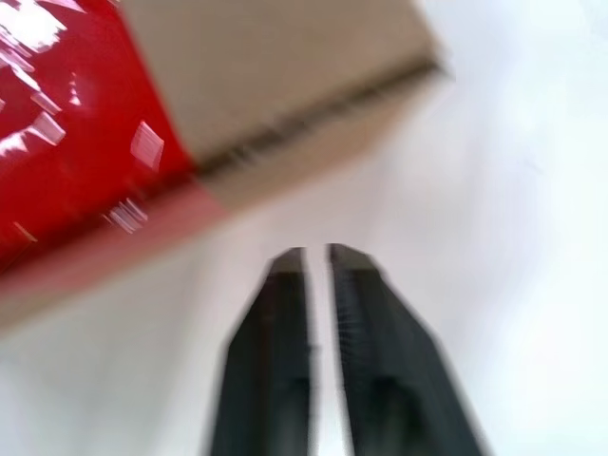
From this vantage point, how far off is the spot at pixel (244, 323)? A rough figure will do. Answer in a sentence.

The distance from the camera to the spot at pixel (244, 323) comes out to 70 millimeters.

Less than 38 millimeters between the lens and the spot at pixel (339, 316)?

No

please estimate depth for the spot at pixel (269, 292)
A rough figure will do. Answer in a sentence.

The camera is separated from the spot at pixel (269, 292) by 74 millimeters.

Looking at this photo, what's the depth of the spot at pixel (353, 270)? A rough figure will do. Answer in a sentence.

The z-distance from the camera to the spot at pixel (353, 270) is 78 millimeters.

